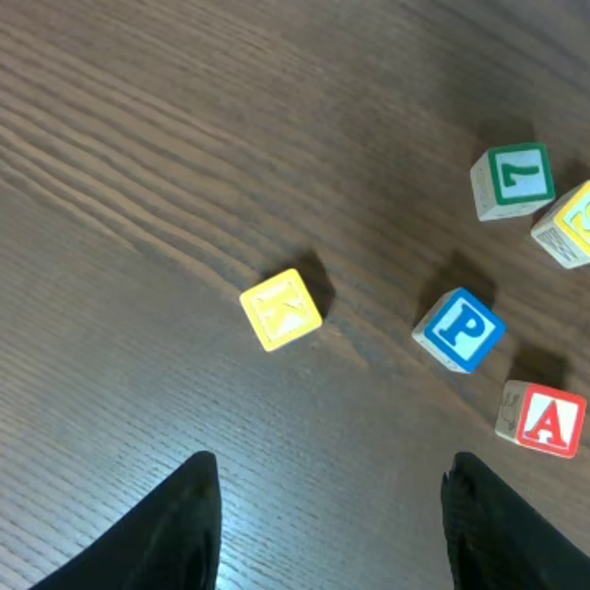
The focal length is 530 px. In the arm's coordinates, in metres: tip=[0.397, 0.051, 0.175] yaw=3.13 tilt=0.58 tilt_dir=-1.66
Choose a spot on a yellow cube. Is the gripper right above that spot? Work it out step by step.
Yellow cube: pixel (279, 305)
Where the gripper would land: (307, 405)
Error right in the picture ≈ -0.015 m
Error up in the picture ≈ 0.049 m
Picture right, in the arm's axes = (cos(yaw), sin(yaw)) = (cos(3.13), sin(3.13)) = (-1.000, 0.012)
Picture up, in the arm's axes = (-sin(yaw), cos(yaw)) = (-0.012, -1.000)
Move = error right × picture right + error up × picture up = -0.015 × (-1.000, 0.012) + 0.049 × (-0.012, -1.000) = (0.014, -0.049) m
Goal = tip + move = (0.397, 0.051) + (0.014, -0.049) = (0.411, 0.002) m
Length of the move = √(0.014² + (-0.049)²) = 0.051 m
Lined up (within 0.02 m)? 0.051 ≥ 0.02, so no
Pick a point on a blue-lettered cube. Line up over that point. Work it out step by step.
Blue-lettered cube: pixel (461, 330)
Where the gripper would land: (307, 405)
Error right in the picture ≈ 0.071 m
Error up in the picture ≈ 0.038 m
Picture right, in the arm's axes = (cos(yaw), sin(yaw)) = (cos(3.13), sin(3.13)) = (-1.000, 0.012)
Picture up, in the arm's axes = (-sin(yaw), cos(yaw)) = (-0.012, -1.000)
Move = error right × picture right + error up × picture up = 0.071 × (-1.000, 0.012) + 0.038 × (-0.012, -1.000) = (-0.071, -0.037) m
Goal = tip + move = (0.397, 0.051) + (-0.071, -0.037) = (0.326, 0.014) m
Length of the move = √((-0.071)² + (-0.037)²) = 0.080 m
Lined up before moving (within 0.02 m)? 0.080 ≥ 0.02, so no
